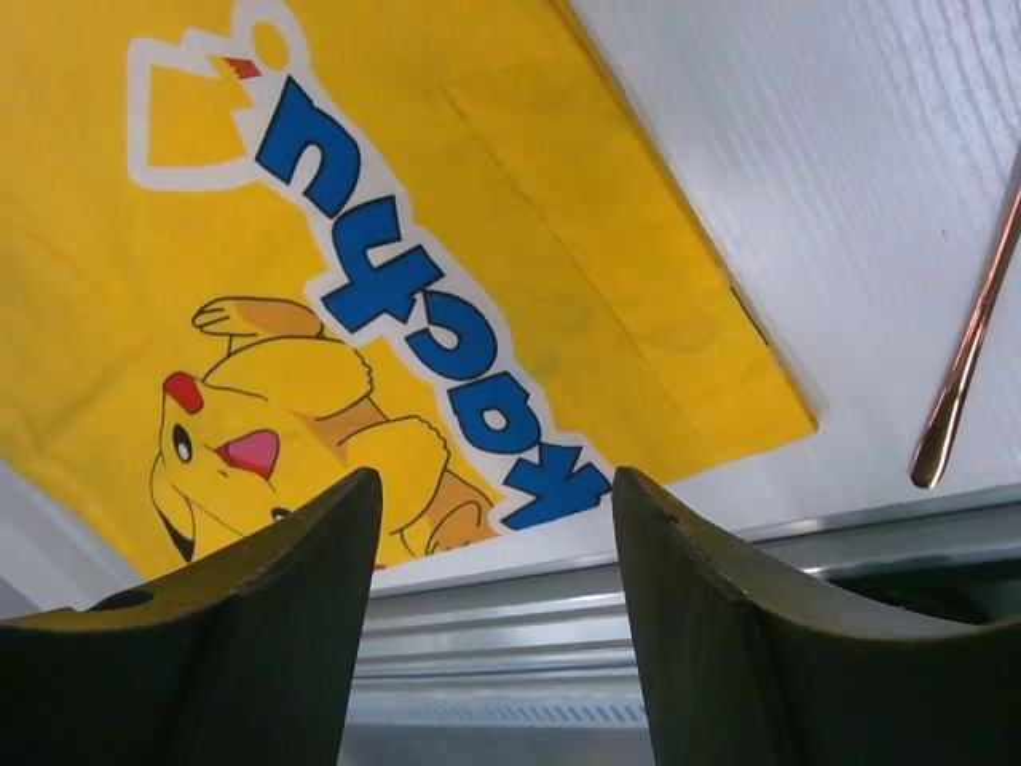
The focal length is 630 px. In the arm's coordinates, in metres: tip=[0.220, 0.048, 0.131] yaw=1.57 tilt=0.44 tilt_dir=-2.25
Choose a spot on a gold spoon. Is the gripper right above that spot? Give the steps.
Gold spoon: at (937, 439)
Spot straight below the gripper: (604, 277)
Gap right in the image ≈ 0.134 m
Gap up in the image ≈ -0.047 m
Image right, in the arm's axes = (cos(yaw), sin(yaw)) = (cos(1.57), sin(1.57)) = (0.001, 1.000)
Image up, in the arm's axes = (-sin(yaw), cos(yaw)) = (-1.000, 0.001)
Move = gap right * image right + gap up * image up = 0.134 * (0.001, 1.000) + (-0.047) * (-1.000, 0.001) = (0.047, 0.134) m
Target = tip + move = (0.220, 0.048) + (0.047, 0.134) = (0.267, 0.182) m
Distance to move = sqrt(0.047^2 + 0.134^2) = 0.142 m
Lined up (within 0.02 m)? 0.142 >= 0.02, so no
